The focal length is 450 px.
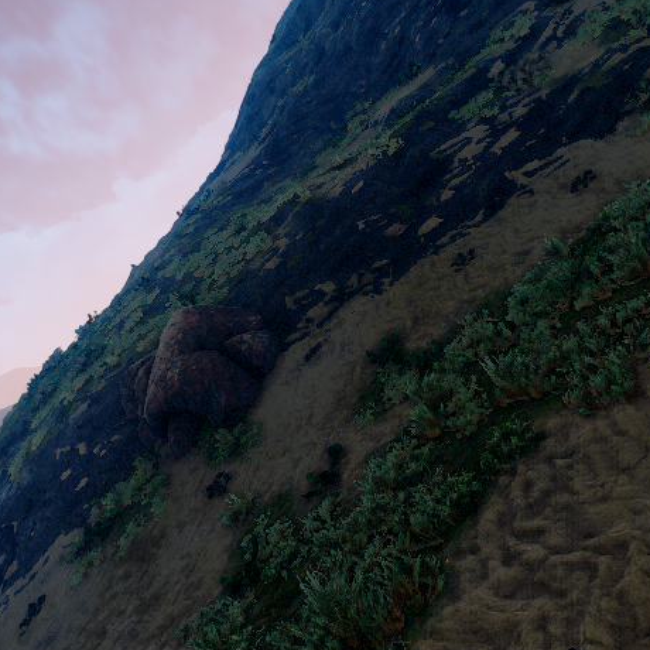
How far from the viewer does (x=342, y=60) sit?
1007 inches

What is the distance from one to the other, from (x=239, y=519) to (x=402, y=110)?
15.4 metres

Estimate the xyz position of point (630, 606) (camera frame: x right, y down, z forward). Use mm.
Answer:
(1461, 1338, 2139)

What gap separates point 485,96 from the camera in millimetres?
12979

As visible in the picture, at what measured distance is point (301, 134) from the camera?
25479 mm

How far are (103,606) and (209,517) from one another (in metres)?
2.64

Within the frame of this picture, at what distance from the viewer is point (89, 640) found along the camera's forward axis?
27.2 ft

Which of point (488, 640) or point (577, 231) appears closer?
point (488, 640)

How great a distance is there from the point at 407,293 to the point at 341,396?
291 centimetres

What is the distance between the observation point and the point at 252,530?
7.17 meters

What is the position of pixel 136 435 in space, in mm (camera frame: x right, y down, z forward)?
(-5444, 3185, 13741)

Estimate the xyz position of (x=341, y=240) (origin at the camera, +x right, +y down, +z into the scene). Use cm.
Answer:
(50, -248, 1308)

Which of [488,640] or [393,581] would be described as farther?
[393,581]

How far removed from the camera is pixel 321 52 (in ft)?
93.4

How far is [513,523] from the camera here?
10.8 ft

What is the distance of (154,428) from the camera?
13.0 m

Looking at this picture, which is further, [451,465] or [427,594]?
[451,465]

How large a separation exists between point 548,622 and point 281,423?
7.57 meters

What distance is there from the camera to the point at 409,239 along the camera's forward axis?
11395 mm

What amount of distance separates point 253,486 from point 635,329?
21.8 feet

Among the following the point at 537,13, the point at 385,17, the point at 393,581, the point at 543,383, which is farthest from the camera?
the point at 385,17

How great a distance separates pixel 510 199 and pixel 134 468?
11.9 m

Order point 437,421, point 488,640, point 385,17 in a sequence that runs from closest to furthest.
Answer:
point 488,640 → point 437,421 → point 385,17
